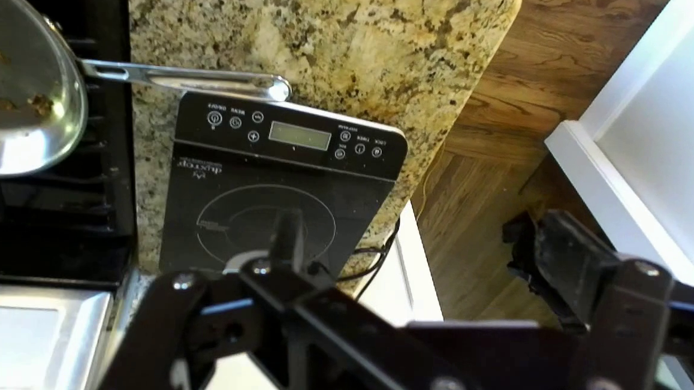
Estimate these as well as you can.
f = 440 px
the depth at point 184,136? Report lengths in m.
about 0.516 metres

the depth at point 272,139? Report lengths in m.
about 0.543 metres

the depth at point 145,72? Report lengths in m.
about 0.416 metres

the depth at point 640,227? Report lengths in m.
about 1.505 metres

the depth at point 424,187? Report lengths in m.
about 2.138 metres

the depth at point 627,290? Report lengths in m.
about 0.102 metres

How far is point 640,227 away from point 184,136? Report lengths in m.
about 1.554 metres

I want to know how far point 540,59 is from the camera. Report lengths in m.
about 1.663 metres

